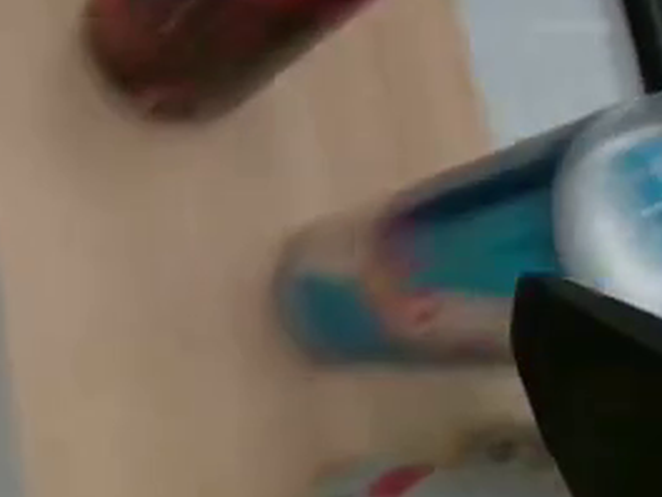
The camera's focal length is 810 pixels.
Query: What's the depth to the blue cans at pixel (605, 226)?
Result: 172 millimetres
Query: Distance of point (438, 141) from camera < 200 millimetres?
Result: no
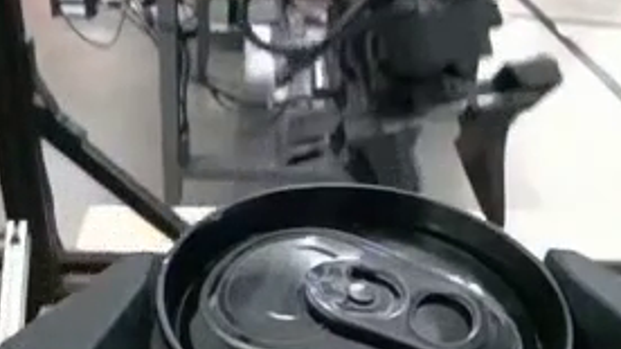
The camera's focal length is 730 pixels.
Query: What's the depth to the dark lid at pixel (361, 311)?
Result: 93 millimetres
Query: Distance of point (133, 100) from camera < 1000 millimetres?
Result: no
